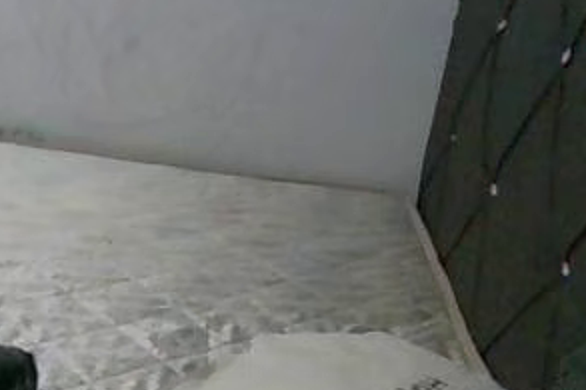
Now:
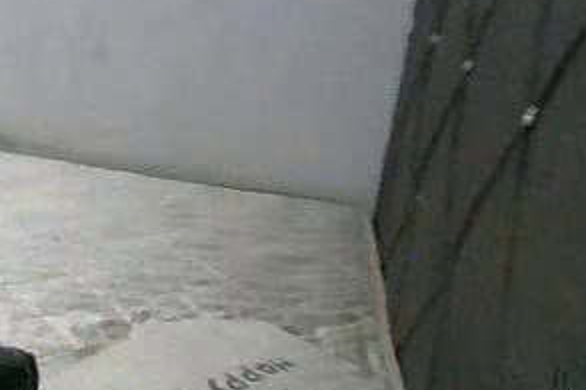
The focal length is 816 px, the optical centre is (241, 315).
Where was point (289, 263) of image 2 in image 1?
[348, 258]
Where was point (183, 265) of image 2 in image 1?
[244, 264]
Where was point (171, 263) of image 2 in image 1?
[231, 262]
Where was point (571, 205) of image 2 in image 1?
out of view
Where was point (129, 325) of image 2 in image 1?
[206, 331]
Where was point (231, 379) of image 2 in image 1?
out of view
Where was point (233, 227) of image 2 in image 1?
[282, 221]
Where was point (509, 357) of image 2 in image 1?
out of view
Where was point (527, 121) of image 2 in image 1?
out of view
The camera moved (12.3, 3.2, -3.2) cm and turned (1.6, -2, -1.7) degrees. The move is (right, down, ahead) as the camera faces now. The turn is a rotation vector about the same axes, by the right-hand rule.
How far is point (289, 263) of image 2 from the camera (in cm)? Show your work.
In image 1: (348, 258)
Lens distortion: small
With the camera's turn undone = (348, 258) rotated by (-1.6, 2, 1.7) degrees = (378, 284)
Disparity in x = 378 - 289 = 89 px
Pixels from centre = 378 - 241 = 137 px
Depth = (focal length · move right - pixels from centre · move ahead) / disparity = (816 · 12.3 - 137 · (-3.2)) / 89 = (10036.8 - (-438.4)) / 89 = 10475.2 / 89 = 117.7 cm
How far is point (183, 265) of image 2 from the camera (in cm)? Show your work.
In image 1: (244, 264)
Lens distortion: small
With the camera's turn undone = (244, 264) rotated by (-1.6, 2, 1.7) degrees = (274, 287)
Disparity in x = 274 - 183 = 91 px
Pixels from centre = 274 - 241 = 33 px
Depth = (focal length · move right - pixels from centre · move ahead) / disparity = (816 · 12.3 - 33 · (-3.2)) / 91 = (10036.8 - (-105.6)) / 91 = 10142.4 / 91 = 111.5 cm
